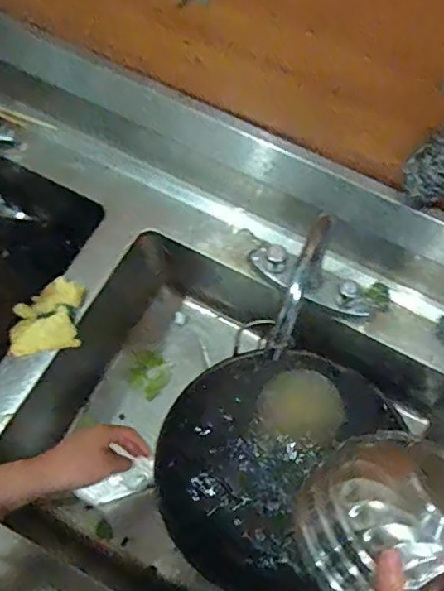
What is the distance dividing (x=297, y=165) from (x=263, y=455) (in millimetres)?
404

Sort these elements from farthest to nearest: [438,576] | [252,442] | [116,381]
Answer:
[116,381], [252,442], [438,576]

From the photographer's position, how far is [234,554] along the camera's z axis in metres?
0.664

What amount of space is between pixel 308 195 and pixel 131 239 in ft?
0.840

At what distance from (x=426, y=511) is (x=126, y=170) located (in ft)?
1.972

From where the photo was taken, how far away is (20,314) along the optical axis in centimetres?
69.0

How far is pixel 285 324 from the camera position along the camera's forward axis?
46.9cm

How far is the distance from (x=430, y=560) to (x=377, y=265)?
0.449 m

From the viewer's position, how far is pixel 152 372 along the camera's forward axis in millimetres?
837

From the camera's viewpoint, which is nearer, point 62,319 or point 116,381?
point 62,319

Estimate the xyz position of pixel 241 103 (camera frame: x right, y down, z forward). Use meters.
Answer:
(0.026, -0.228, 0.672)

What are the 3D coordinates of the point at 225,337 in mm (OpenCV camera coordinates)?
(7, 70, 863)

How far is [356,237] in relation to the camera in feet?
2.220

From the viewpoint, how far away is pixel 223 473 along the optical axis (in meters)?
0.704

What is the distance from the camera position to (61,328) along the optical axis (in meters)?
0.663

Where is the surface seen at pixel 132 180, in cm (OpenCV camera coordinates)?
(-11.8, -15.2, 75.3)

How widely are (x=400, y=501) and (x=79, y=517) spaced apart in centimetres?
57.7

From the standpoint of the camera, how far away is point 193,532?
2.225ft

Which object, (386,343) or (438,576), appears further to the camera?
(386,343)

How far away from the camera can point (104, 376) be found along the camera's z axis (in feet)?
2.676

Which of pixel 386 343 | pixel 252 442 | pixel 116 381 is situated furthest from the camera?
pixel 116 381

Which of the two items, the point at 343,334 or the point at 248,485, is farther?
the point at 343,334

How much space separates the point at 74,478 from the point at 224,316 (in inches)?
16.08
